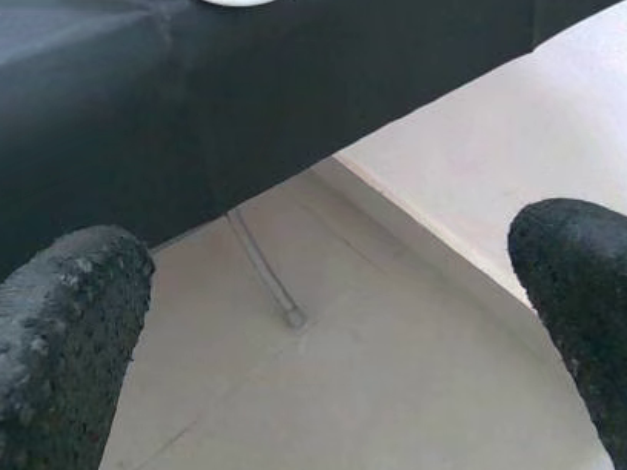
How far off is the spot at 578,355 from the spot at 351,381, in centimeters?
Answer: About 86.1 centimeters
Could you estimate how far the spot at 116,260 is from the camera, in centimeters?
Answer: About 8.8 centimeters
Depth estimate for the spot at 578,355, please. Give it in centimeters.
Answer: About 8.8 centimeters
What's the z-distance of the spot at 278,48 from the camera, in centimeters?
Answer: About 29.7 centimeters
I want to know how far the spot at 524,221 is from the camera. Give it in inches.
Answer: About 4.1 inches
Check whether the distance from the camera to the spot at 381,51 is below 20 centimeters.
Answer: Nope
